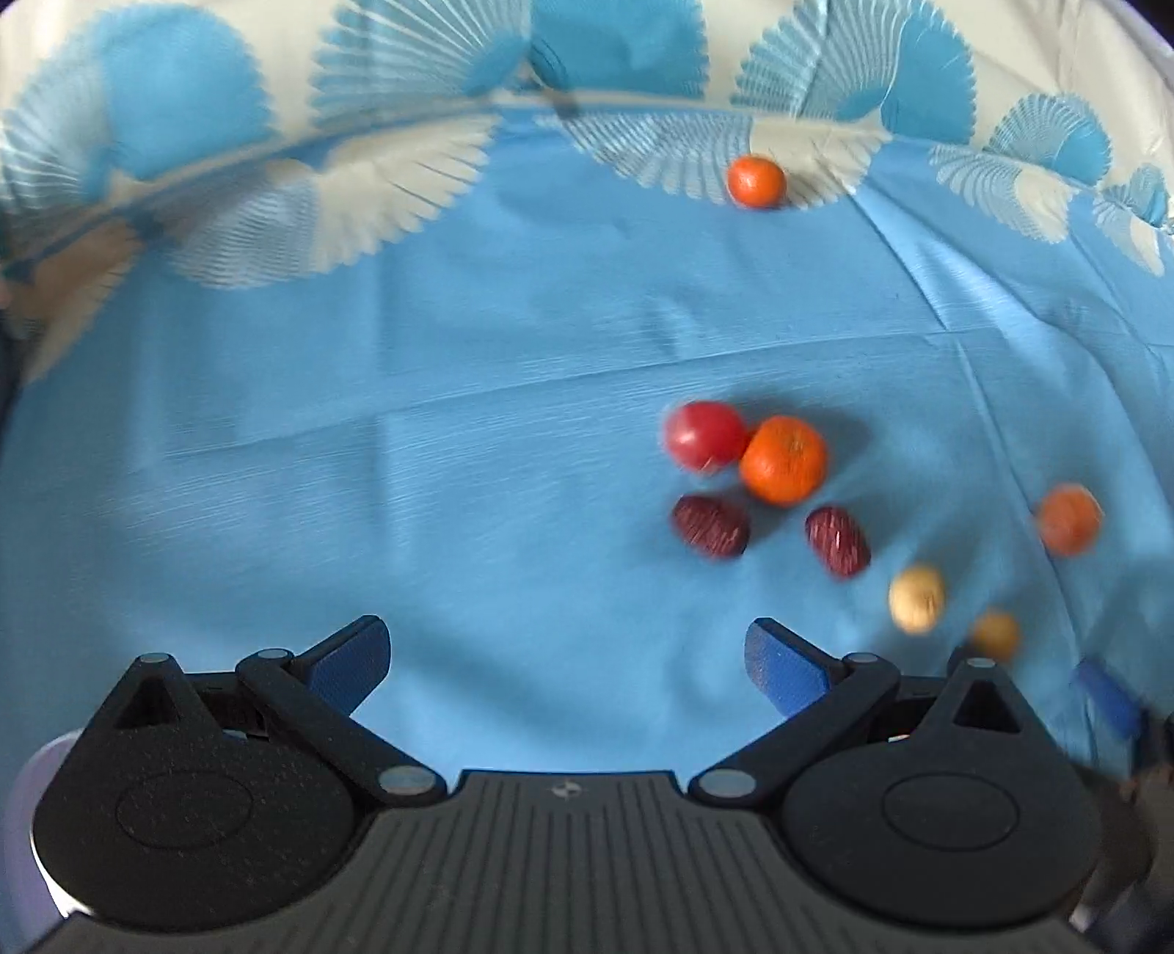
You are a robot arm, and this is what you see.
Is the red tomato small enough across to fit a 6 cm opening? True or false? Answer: true
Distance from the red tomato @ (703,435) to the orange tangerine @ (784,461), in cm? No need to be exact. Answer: Close to 3 cm.
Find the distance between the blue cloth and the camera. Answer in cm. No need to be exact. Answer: Looks like 22 cm.
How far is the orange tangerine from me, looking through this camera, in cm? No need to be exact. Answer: The depth is 20 cm.
